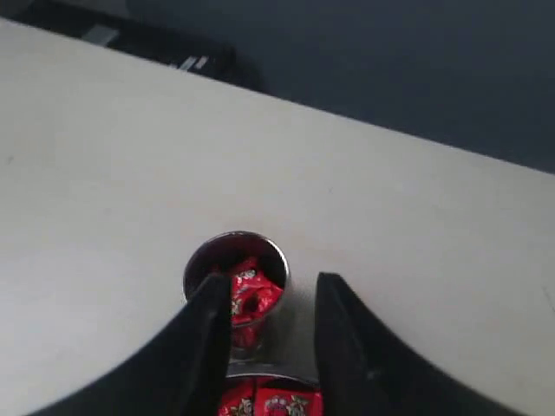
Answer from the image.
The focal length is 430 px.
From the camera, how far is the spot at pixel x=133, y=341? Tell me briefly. 31.8 cm, roughly.
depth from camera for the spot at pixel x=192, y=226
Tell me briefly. About 38.2 cm.
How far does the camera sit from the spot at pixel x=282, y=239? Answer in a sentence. I'd say 36.8 cm.
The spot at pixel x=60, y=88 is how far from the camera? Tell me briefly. Roughly 52.8 cm.
